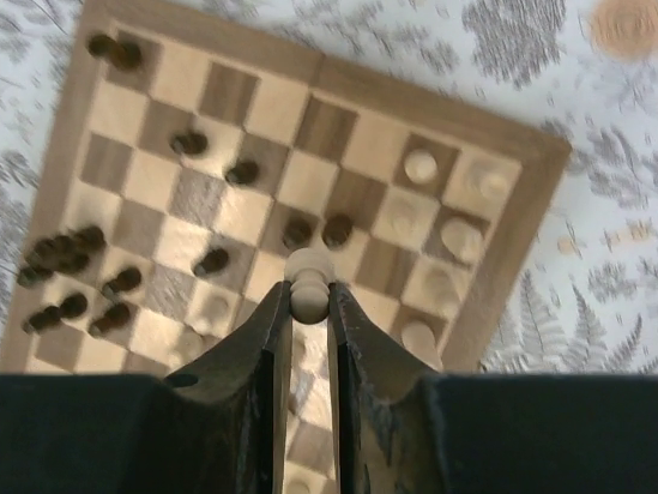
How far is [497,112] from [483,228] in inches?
2.79

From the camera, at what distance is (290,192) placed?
0.267m

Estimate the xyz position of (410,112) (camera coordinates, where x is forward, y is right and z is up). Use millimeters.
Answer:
(254, 44, 73)

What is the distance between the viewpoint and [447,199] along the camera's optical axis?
261 millimetres

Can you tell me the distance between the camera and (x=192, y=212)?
0.900 ft

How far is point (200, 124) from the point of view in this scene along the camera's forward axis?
0.869 feet

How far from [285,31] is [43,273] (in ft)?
0.639

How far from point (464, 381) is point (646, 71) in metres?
0.306

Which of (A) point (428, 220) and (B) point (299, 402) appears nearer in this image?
(A) point (428, 220)

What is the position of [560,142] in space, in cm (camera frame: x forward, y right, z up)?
(25.2, 12.3, 5.6)

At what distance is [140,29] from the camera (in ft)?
0.849

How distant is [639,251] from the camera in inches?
11.12

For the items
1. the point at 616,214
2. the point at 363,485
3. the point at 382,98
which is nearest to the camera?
the point at 363,485

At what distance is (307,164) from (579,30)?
0.562ft

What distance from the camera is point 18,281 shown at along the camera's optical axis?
9.59 inches

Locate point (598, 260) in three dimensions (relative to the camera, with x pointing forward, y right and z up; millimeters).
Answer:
(285, 162, -8)

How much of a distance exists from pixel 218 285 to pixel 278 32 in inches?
6.15

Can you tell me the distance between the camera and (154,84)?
26.3 cm

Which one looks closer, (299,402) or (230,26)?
(230,26)

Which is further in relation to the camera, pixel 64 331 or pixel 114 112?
pixel 64 331

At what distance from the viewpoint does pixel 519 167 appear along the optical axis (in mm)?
255

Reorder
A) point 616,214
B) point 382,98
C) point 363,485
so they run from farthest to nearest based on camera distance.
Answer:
1. point 616,214
2. point 382,98
3. point 363,485

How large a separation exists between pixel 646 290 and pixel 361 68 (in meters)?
0.215
